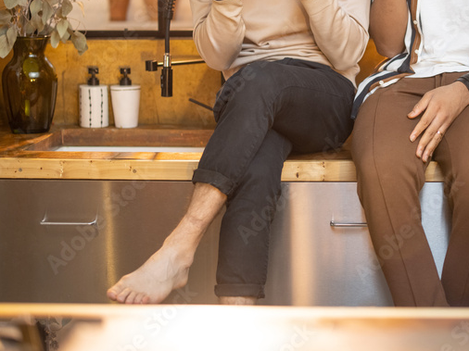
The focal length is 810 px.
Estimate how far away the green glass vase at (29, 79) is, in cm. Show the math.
Endpoints: (29, 36), (29, 133)
Physical span: about 30.5 cm
Span in the image = 133 - 36 = 97 px
Distance from the camera = focal length * physical span / span in the image = 810 * 30.5 / 97 = 254.7 cm
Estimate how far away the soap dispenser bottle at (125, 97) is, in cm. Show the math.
Endpoints: (125, 66), (125, 128)
Physical span: about 20.8 cm
Span in the image = 128 - 66 = 62 px
Distance from the camera = focal length * physical span / span in the image = 810 * 20.8 / 62 = 271.7 cm
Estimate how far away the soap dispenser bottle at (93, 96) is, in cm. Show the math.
Endpoints: (92, 65), (94, 127)
Physical span: about 20.9 cm
Span in the image = sqrt((94 - 92)^2 + (127 - 65)^2) = 62 px
Distance from the camera = focal length * physical span / span in the image = 810 * 20.9 / 62 = 273.0 cm
